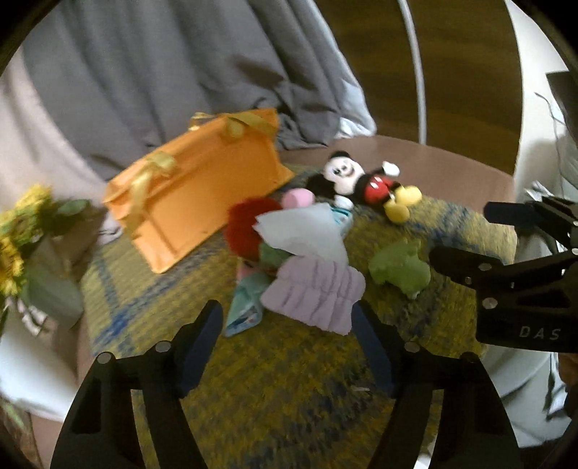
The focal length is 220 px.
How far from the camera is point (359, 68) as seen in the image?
41.1cm

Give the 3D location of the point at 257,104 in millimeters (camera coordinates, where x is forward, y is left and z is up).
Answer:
(511, 79, 382)

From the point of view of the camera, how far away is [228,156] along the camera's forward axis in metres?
0.298

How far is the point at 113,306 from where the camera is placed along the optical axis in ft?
0.870

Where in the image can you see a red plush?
(246, 224)

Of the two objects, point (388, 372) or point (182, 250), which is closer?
point (388, 372)

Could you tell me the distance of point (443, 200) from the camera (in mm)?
270

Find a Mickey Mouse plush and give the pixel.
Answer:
[361, 180]

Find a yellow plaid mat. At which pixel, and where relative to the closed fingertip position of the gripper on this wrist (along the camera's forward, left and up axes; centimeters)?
(289,379), offset (2.6, -0.3, -7.5)

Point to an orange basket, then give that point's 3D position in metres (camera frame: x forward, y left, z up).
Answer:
[202,191], at (0.296, 0.120, 0.076)

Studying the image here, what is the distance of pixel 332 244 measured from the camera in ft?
0.694

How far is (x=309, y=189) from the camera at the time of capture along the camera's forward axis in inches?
13.25

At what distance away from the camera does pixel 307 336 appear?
18.3cm

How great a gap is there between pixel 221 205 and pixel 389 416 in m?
0.337

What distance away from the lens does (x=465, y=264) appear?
8.9 centimetres

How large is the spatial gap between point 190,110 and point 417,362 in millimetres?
556

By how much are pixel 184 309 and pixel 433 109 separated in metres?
0.606

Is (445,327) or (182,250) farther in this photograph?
(182,250)

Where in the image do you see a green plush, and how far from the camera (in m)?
(401,269), 0.174 m

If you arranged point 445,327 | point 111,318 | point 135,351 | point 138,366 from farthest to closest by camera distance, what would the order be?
point 111,318 → point 135,351 → point 445,327 → point 138,366

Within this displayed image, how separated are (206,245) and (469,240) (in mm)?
359

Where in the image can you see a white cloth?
(303,231)

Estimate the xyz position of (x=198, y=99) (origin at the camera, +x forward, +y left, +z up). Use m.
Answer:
(0.404, 0.203, 0.339)
